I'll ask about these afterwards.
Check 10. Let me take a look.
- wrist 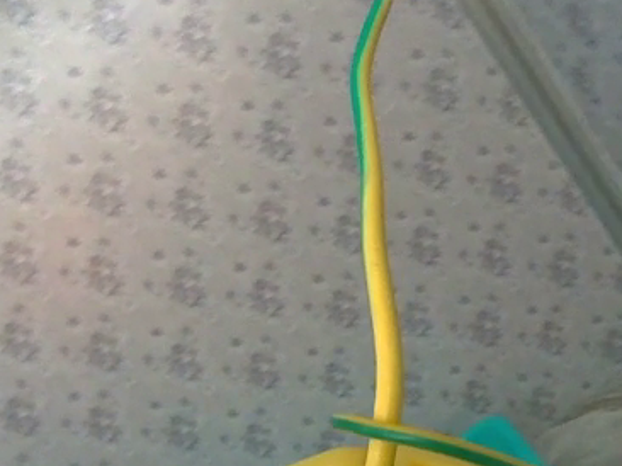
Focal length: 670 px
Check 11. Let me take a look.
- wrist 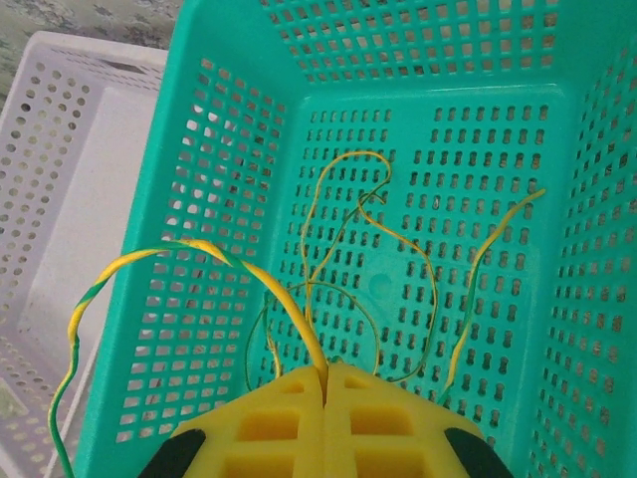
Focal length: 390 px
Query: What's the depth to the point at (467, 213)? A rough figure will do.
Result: Close to 244 mm.
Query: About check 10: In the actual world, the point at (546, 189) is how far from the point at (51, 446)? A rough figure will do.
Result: Close to 626 mm.
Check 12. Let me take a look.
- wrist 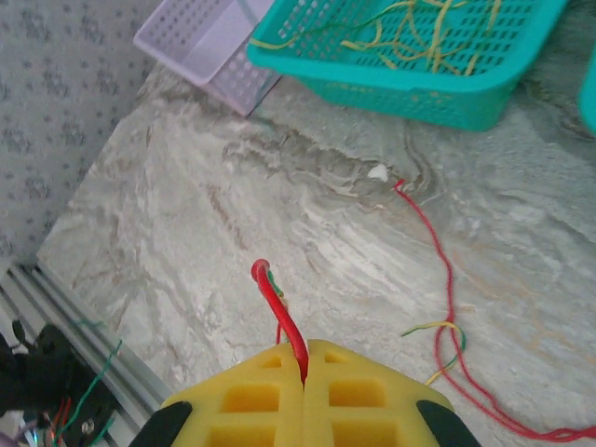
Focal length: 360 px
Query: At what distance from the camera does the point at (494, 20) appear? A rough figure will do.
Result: Estimated at 324 mm.
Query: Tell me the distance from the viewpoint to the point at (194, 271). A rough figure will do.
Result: 427 mm.
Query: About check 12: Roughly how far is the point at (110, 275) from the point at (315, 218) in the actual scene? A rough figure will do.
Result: My estimate is 314 mm.
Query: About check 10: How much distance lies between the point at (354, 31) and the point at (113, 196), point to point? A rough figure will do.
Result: Roughly 303 mm in a straight line.
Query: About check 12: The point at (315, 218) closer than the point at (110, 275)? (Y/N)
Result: Y
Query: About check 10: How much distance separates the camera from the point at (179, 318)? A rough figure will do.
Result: 739 mm from the camera.
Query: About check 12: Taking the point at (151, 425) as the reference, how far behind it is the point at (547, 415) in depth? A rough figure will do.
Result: 174 mm.
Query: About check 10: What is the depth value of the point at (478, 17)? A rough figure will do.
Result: 673 mm or so.
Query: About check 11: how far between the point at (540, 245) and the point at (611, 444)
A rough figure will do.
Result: Roughly 118 mm in a straight line.
